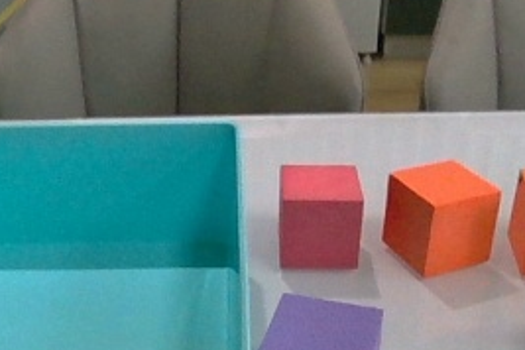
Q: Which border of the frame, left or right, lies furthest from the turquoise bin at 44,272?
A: right
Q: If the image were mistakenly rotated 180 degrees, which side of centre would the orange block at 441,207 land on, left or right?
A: left
